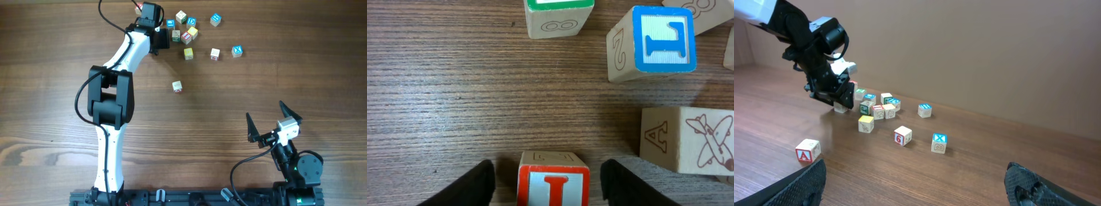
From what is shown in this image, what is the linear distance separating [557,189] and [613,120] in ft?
0.182

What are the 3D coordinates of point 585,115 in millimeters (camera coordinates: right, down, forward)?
(20, 7, 111)

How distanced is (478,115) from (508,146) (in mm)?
24

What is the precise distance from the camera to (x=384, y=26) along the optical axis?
0.342ft

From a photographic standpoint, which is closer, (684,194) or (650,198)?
(650,198)

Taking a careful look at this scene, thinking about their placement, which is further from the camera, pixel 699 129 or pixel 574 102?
pixel 574 102

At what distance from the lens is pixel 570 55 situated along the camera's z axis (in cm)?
11.3

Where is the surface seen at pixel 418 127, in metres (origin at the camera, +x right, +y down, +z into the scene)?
(-0.074, 0.014, 0.103)

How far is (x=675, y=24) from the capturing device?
0.085 metres

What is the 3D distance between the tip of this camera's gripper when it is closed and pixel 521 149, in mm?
21

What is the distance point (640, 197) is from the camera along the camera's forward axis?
0.060 m

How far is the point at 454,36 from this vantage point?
0.107 metres

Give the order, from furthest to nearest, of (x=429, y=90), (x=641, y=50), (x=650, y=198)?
(x=429, y=90) > (x=641, y=50) > (x=650, y=198)

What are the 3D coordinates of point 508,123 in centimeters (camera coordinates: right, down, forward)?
(-2.4, 1.2, 10.7)

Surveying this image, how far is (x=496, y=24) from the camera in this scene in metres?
0.110

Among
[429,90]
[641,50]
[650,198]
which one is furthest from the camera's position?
[429,90]

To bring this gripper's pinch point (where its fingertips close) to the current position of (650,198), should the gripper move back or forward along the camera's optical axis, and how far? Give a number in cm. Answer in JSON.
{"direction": "back", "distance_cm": 3.7}

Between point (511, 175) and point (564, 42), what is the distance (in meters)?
0.084

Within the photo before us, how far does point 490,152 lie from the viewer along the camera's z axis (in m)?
0.105

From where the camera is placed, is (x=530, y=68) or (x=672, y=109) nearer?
(x=672, y=109)

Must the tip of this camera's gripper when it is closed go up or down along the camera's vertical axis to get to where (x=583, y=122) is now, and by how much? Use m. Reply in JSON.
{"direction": "up", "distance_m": 0.022}

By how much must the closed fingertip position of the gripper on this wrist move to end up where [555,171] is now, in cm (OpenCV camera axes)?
(0.3, -0.5, -1.8)

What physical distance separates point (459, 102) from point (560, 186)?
7.2 centimetres

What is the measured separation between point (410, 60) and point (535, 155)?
0.089 m

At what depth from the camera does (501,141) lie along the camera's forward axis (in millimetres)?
106

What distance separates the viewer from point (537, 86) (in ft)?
0.360

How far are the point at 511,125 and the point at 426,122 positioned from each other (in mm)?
47
